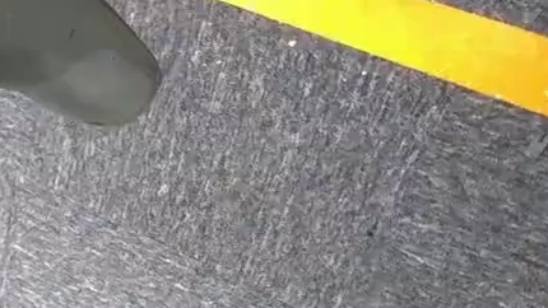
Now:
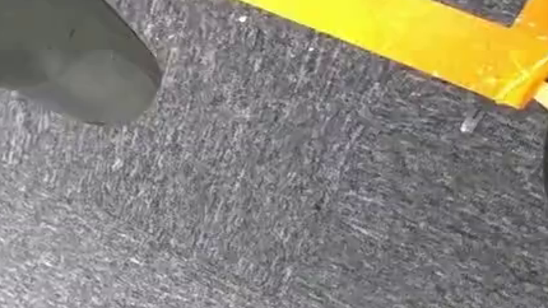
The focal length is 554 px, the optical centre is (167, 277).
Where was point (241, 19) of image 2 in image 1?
[290, 44]
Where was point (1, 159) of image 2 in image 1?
[48, 185]
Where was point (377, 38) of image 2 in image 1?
[435, 60]
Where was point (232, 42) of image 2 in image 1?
[281, 67]
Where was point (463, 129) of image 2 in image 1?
[528, 153]
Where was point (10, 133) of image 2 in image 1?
[57, 159]
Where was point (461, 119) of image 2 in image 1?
[527, 142]
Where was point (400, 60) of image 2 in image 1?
[460, 82]
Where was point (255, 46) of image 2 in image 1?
[305, 70]
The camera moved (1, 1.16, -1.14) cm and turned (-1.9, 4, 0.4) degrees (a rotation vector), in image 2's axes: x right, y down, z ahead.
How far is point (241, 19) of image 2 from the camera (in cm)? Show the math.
In image 1: (290, 44)
Lens distortion: small
Corrected for the turn = (290, 44) rotated by (1.9, -4, -0.4) degrees = (250, 25)
Parallax in x = 250 - 241 = 9 px, too small to triangulate
Depth ≈ 63.0 cm
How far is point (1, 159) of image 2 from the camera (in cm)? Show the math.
In image 1: (48, 185)
Lens distortion: small
Corrected for the turn = (48, 185) rotated by (1.9, -4, -0.4) degrees = (5, 165)
Parallax in y = 165 - 159 = 6 px, too small to triangulate
Depth ≈ 84.9 cm
